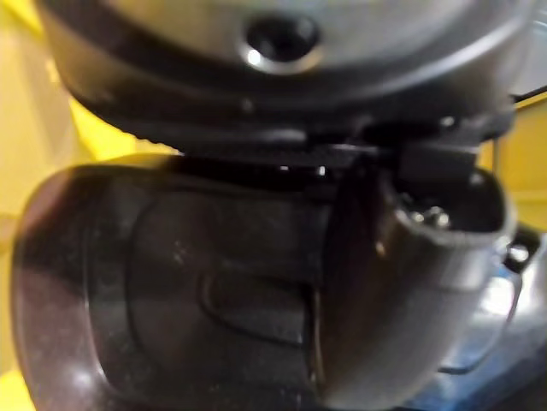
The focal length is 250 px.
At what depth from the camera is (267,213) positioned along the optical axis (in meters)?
0.084

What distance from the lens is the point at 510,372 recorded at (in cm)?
13.2

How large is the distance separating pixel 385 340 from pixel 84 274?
0.317 ft

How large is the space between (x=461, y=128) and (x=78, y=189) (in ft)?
0.361

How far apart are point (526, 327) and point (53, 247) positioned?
206 millimetres

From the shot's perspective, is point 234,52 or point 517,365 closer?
point 234,52

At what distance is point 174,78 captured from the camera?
0.152ft

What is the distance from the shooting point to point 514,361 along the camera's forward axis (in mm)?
131

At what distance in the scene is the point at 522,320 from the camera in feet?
0.415

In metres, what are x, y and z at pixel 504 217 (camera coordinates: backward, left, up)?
(-0.049, -0.042, 0.001)

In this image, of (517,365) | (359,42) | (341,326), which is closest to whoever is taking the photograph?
(359,42)

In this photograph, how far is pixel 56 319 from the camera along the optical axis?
85 mm

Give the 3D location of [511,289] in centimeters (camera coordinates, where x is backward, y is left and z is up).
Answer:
(-12.3, -10.9, -3.3)

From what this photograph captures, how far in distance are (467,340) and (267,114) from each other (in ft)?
0.481

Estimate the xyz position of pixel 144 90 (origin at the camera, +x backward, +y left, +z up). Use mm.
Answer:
(-49, 27, 25)

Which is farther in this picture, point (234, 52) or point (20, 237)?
point (20, 237)

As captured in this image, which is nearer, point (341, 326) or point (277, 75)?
point (277, 75)

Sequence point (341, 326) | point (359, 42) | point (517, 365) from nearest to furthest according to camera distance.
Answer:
point (359, 42)
point (341, 326)
point (517, 365)

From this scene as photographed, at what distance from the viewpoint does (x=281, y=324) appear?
0.302 feet

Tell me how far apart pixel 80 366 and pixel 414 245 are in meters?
0.114

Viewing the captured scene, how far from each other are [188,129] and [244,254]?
4.5 cm

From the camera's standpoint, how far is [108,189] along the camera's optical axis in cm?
8.6

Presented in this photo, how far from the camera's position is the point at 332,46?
4.2 centimetres
